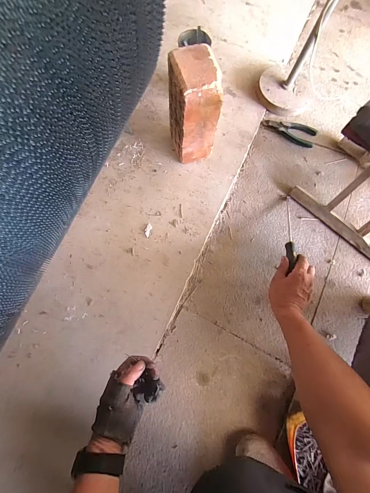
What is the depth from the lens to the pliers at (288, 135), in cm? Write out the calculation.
Edge pixels: (260, 123), (313, 143)
Physical span across the view ≈ 16.3 cm
Span in pixels = √((313 − 260)² + (143 − 123)²) = 57 px
Focal length ≈ 240 px
Depth = focal length × physical span / span in pixels = 240 × 16.3 / 57 = 68.6 cm
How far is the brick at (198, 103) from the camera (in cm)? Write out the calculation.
Edge pixels: (193, 45), (196, 161)
Physical span across the view ≈ 27.3 cm
Span in pixels = √((196 − 193)² + (161 − 45)²) = 116 px
Depth = focal length × physical span / span in pixels = 240 × 27.3 / 116 = 56.5 cm
